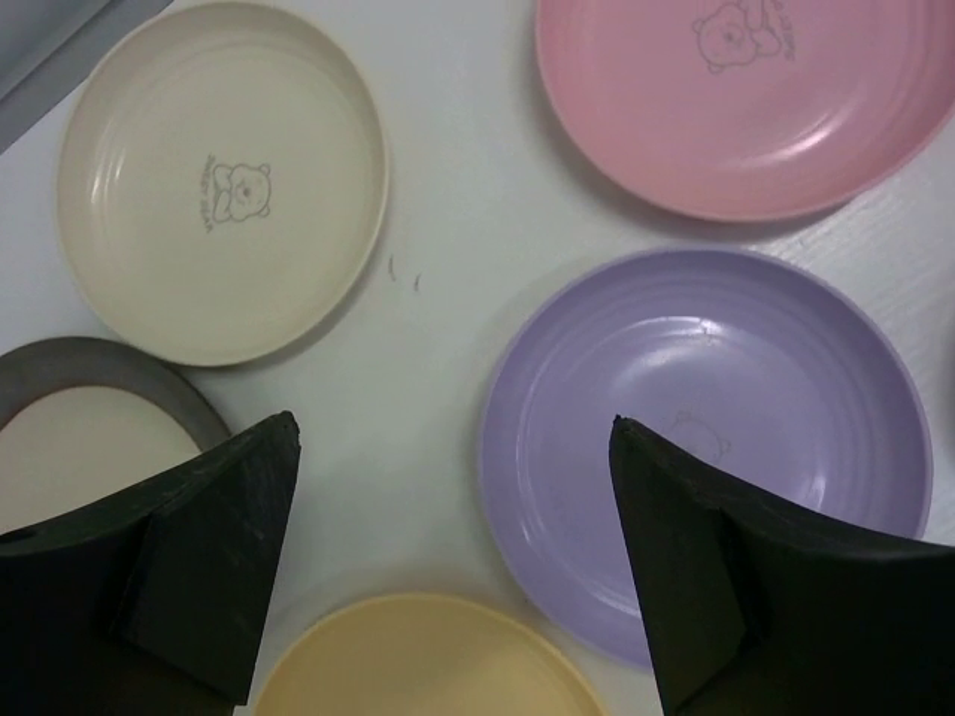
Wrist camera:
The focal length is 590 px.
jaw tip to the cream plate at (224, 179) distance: 261 millimeters
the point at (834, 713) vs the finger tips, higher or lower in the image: lower
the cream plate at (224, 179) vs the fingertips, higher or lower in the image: higher
